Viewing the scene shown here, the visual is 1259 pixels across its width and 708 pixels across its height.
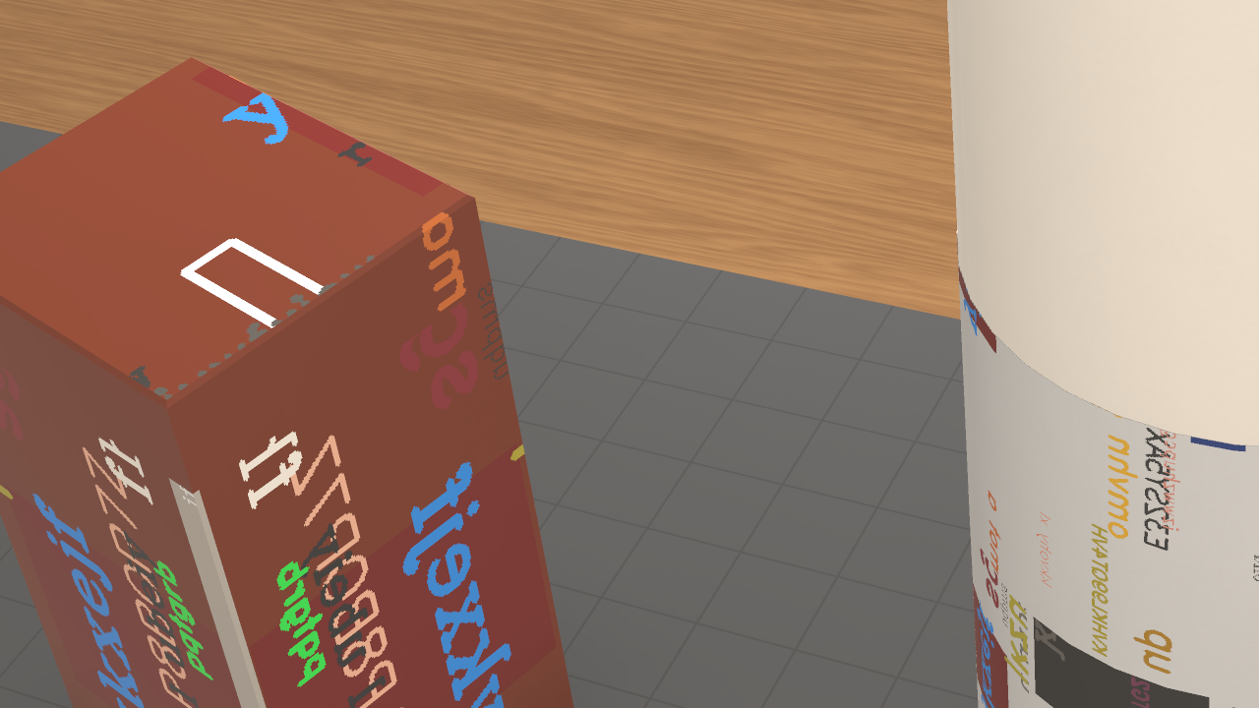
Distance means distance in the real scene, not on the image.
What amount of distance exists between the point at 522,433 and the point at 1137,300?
27.7 centimetres

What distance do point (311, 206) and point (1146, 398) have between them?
0.513ft

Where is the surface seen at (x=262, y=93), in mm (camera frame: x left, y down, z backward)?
(64, -45, -444)

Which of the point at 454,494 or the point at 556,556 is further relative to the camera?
the point at 556,556

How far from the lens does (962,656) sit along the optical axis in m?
0.502

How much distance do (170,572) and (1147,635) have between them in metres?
0.164

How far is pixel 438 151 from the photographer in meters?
1.802

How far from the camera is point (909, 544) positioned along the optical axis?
0.528 metres

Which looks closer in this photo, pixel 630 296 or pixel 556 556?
pixel 556 556

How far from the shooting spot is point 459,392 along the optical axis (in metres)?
0.430

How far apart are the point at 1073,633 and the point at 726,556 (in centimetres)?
18.4

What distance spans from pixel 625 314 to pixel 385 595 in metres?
0.174

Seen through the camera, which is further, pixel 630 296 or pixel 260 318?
pixel 630 296

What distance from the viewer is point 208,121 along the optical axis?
439 millimetres

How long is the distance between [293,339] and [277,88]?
152.1cm

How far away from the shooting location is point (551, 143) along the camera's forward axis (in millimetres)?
1793

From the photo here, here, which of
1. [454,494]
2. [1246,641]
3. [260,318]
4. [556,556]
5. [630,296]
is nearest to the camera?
[1246,641]

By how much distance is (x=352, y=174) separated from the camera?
422 millimetres

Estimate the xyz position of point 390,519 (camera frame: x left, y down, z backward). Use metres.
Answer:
(0.040, 0.028, -0.429)

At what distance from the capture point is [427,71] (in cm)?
188.4

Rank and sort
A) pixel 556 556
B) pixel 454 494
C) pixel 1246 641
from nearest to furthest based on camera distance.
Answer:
pixel 1246 641
pixel 454 494
pixel 556 556

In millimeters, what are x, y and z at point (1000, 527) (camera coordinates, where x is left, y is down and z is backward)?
(-52, 24, -358)

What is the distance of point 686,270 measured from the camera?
608 millimetres
